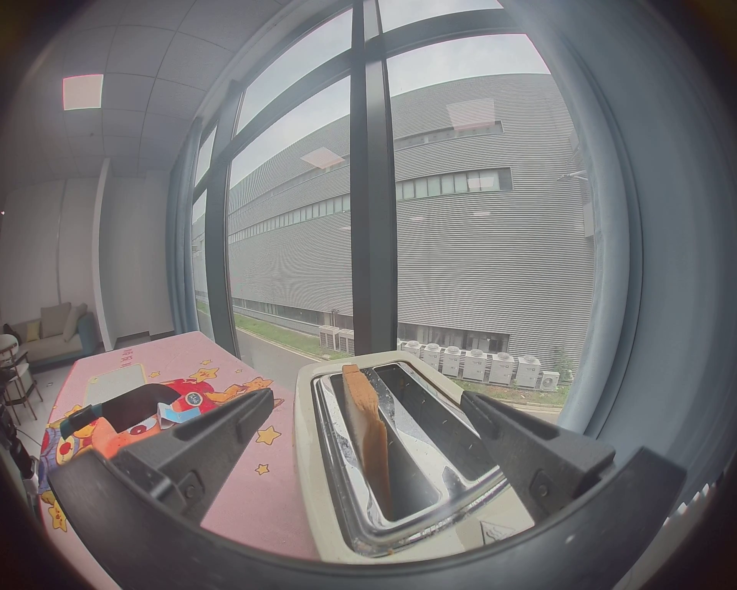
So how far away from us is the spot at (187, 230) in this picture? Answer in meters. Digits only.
1.532

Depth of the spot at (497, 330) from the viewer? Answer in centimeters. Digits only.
48.7

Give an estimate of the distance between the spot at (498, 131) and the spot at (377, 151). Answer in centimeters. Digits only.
36.2

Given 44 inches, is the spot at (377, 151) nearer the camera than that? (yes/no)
Yes.

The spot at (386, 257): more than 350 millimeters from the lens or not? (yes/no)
Yes.

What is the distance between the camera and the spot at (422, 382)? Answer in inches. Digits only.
6.4

